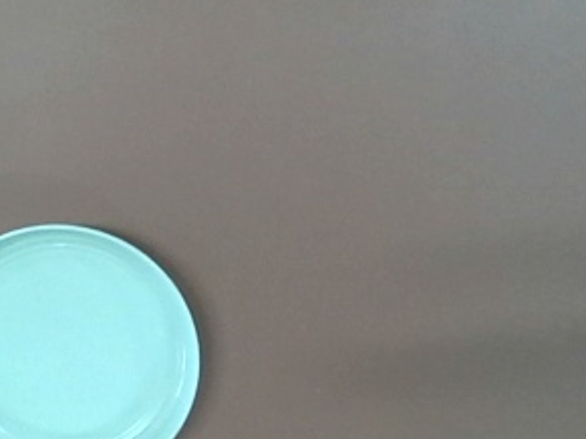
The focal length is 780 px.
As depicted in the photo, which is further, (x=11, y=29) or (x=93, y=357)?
(x=93, y=357)

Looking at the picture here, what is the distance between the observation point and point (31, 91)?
525mm

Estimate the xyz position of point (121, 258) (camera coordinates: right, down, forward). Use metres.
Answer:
(-0.121, 0.028, 0.539)

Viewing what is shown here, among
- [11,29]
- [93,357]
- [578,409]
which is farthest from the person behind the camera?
[578,409]

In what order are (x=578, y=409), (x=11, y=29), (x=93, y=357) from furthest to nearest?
(x=578, y=409), (x=93, y=357), (x=11, y=29)

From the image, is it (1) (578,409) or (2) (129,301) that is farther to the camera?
(1) (578,409)

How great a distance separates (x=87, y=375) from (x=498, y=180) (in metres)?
0.327

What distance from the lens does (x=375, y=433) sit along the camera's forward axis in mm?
594

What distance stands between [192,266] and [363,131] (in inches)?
6.03

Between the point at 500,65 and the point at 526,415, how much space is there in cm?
25.8

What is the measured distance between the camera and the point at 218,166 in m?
0.550

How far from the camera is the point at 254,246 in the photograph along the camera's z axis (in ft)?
1.842

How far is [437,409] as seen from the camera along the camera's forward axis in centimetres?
59.7

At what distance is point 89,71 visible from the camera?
0.528 meters

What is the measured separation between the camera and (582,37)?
0.568 m

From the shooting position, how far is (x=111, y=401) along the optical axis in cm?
56.2

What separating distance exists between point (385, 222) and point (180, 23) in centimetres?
20.0

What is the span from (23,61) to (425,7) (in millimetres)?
277

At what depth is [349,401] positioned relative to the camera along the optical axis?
0.588 m

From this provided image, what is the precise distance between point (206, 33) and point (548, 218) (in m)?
0.275

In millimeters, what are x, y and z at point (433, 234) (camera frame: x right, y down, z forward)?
(98, 12, 576)

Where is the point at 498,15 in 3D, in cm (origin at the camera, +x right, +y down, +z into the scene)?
(13.6, -13.8, 55.8)
